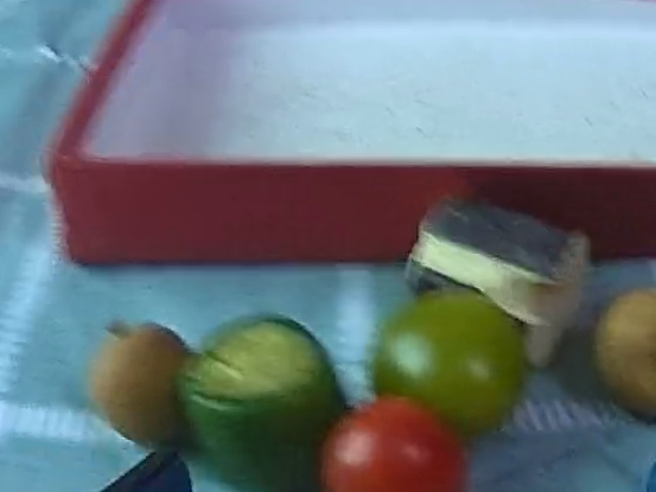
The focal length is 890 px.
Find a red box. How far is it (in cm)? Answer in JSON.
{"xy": [268, 108], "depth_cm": 31.8}
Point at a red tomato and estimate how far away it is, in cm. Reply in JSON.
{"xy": [393, 461], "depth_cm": 16.0}
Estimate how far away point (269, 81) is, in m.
0.339
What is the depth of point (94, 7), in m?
0.412
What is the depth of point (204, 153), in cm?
28.9
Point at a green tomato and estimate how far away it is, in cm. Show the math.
Pixel: (452, 353)
Opposite edges: (386, 323), (522, 389)
Size in pixels = √((522 - 386)² + (389 - 323)²) = 151 px
Physical size ≈ 3.2 cm
Distance from the camera = focal length × physical size / size in pixels = 890 × 3.2 / 151 = 18.9 cm
